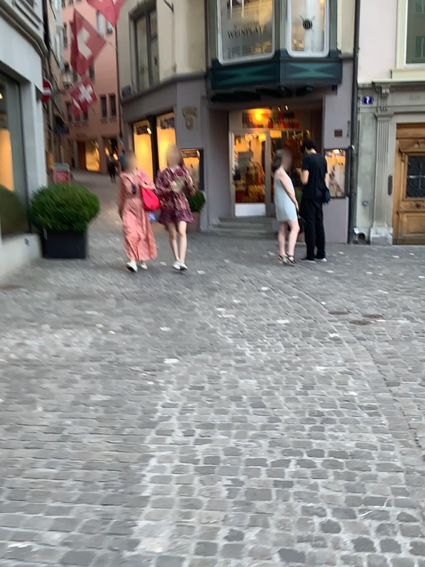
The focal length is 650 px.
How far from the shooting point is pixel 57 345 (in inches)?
197

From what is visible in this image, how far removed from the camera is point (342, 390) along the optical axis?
391 cm

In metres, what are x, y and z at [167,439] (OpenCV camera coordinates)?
(-0.22, 0.77, 3.18)

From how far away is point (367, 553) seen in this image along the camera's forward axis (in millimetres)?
2172

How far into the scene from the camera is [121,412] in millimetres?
3557

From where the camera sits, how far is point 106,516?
2.44 m

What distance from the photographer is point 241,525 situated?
7.76ft

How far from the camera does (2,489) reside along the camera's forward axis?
2.65 meters

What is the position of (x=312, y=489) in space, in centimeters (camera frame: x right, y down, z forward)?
(41, 85, 265)

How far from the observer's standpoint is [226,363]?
4.51 m

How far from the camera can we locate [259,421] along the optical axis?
341cm

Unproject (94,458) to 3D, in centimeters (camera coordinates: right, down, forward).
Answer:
(-54, 80, 296)
